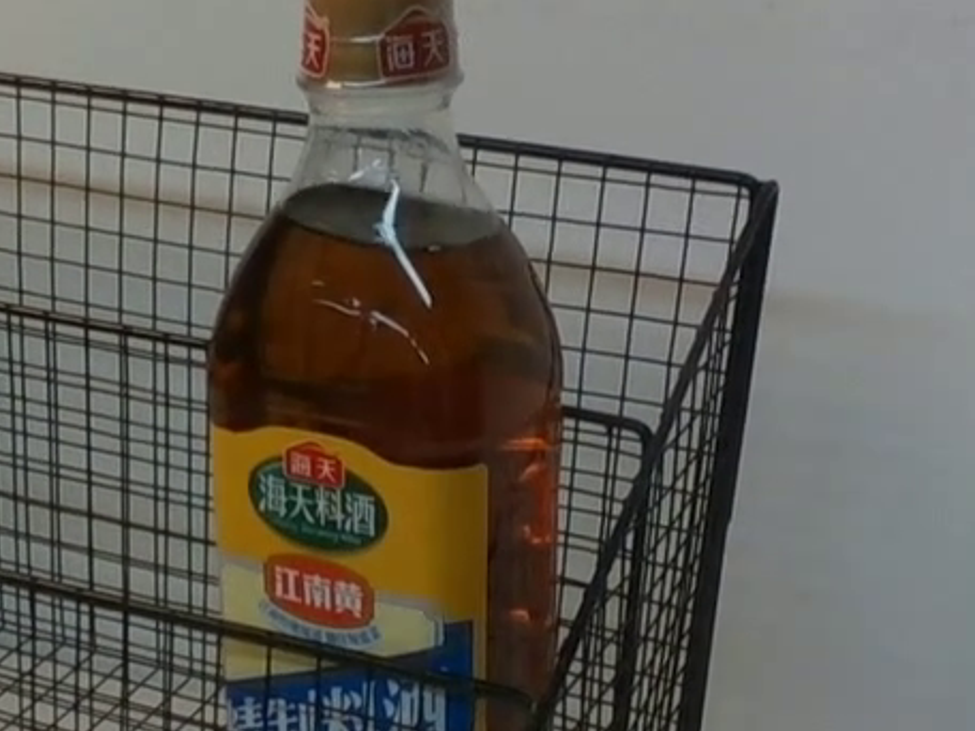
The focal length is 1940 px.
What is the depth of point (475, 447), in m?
0.451
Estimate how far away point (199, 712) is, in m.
0.732
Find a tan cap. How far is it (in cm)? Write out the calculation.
Location: (373, 9)
Opposite edges: (302, 31), (452, 23)
Size in pixels = √((452 − 302)² + (31 − 23)²) = 150 px
True size ≈ 3.3 cm
Depth = focal length × true size / size in pixels = 1940 × 3.3 / 150 = 42.7 cm
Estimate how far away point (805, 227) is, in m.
0.589
